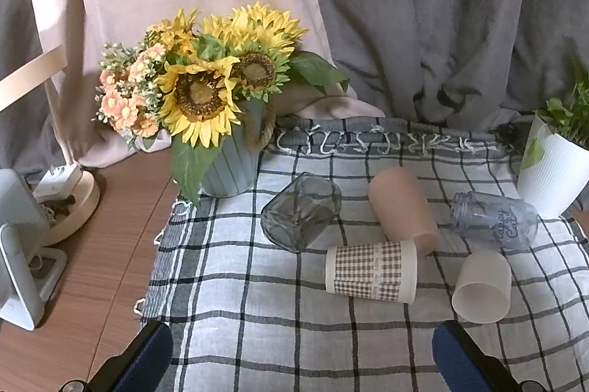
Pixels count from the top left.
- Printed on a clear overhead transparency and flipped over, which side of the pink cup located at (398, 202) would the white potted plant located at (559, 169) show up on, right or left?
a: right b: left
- b
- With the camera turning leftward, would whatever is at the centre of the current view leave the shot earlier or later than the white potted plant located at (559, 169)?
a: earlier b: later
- b
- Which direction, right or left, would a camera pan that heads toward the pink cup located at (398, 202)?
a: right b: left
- a
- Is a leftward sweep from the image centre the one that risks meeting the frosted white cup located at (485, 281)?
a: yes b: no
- b
